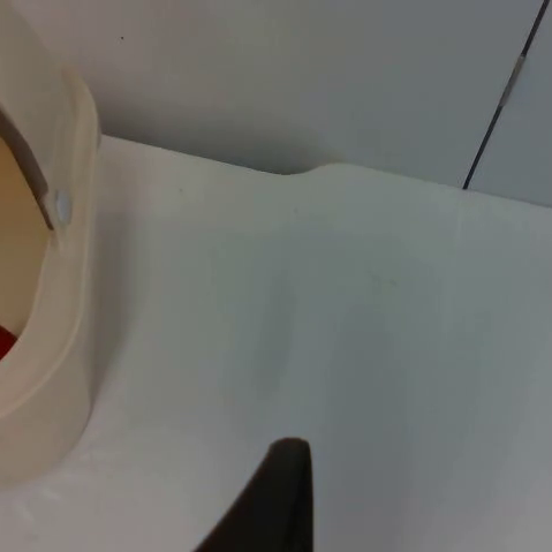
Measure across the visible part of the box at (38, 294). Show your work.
True size ≈ 25.5 cm
Edges: (38, 40), (38, 475)
Apparent size = 475 - 40 = 435 px
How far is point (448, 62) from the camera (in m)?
0.514
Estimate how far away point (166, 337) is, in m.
0.511
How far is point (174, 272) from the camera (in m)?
0.542
